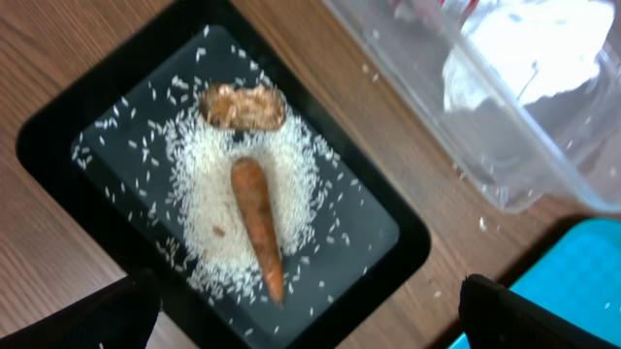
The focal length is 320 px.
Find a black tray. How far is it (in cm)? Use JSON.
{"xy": [44, 142], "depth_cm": 23.2}
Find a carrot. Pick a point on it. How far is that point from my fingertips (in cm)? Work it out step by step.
Where the fingertips would meet: at (308, 287), depth ≈ 9.5 cm
Carrot: at (248, 182), depth ≈ 23.5 cm
Ahead = object depth − fingertip depth = 23.5 − 9.5 = 14.0 cm
Right of the fingertips ≈ -4.6 cm
Down from the fingertips ≈ -2.9 cm
Total distance = √(ahead² + right² + down²) = √(14.0² + (-4.6)² + (-2.9)²) = 15.0 cm
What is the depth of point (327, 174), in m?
0.272
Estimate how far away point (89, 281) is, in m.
0.259
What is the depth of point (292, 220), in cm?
26.9
